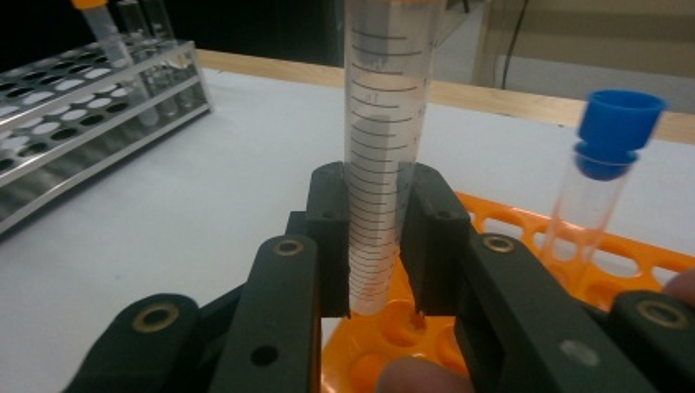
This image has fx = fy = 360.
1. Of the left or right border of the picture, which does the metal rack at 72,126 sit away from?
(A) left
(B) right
B
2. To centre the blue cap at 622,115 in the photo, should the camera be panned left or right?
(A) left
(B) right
B
